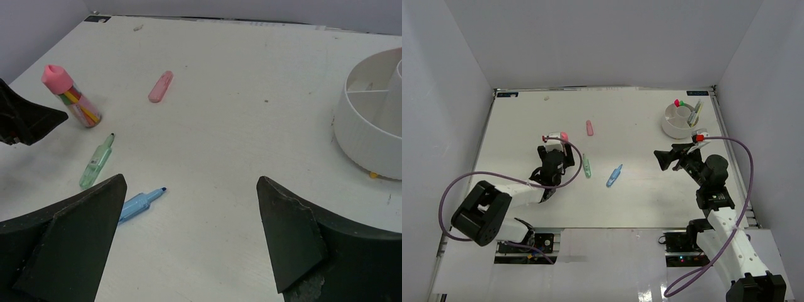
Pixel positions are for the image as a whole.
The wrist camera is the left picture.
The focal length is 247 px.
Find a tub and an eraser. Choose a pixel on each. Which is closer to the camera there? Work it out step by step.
Tub: pixel (370, 126), depth ≈ 25.7 cm
Eraser: pixel (161, 86), depth ≈ 50.3 cm
Compare the depths: 25.7 < 50.3
Closer to the camera: tub
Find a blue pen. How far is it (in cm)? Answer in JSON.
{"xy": [139, 202], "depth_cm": 36.3}
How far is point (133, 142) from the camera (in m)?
0.450
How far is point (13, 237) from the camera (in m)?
0.061
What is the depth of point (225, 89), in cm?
46.9
